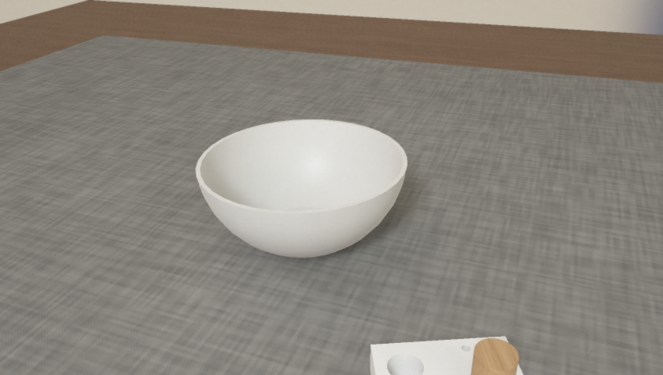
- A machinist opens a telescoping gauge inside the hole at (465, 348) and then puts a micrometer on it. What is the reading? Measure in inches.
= 0.2
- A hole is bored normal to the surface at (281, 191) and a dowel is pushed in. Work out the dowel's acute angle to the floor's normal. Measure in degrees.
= 41
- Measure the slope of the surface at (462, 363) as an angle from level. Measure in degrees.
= 0
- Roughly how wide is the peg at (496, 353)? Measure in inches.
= 0.8
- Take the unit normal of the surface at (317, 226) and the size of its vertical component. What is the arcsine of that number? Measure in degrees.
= 12
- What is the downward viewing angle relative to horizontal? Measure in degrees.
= 29
